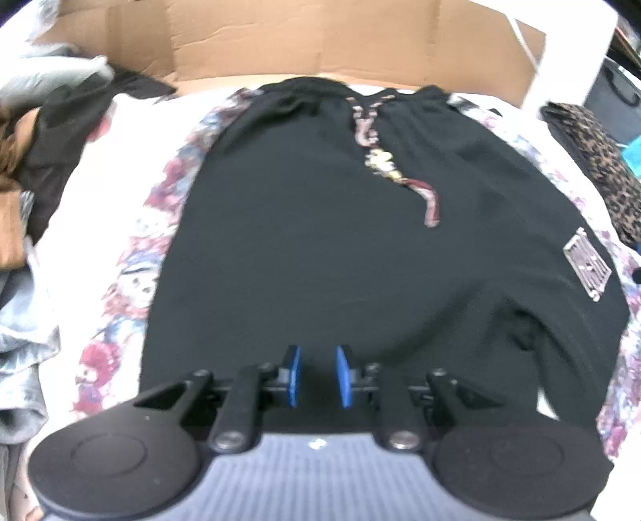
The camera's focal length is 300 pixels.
Prompt: distance camera the black shorts @ (353, 257)
A: 13.9 centimetres
B: 8.8 centimetres
C: 5.6 centimetres
D: 22.0 centimetres
Response: D

Prompt: distance camera the patterned drawstring @ (401, 176)
A: 19.5 centimetres
B: 28.0 centimetres
C: 9.5 centimetres
D: 13.6 centimetres
Response: B

Prompt: distance camera the cardboard @ (321, 44)
A: 60.3 centimetres
B: 19.5 centimetres
C: 28.4 centimetres
D: 41.4 centimetres
Response: D

Prompt: distance camera pixel (486, 174)
A: 18.1 centimetres
B: 11.9 centimetres
C: 27.4 centimetres
Response: C

